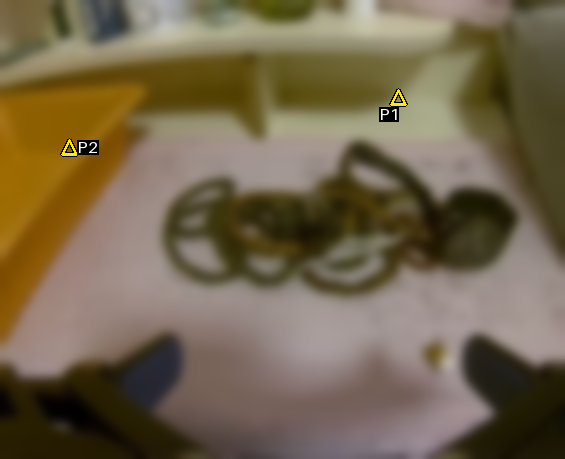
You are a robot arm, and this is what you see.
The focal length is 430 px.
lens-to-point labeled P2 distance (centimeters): 38.7
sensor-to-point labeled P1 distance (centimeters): 42.9
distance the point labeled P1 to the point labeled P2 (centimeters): 33.8
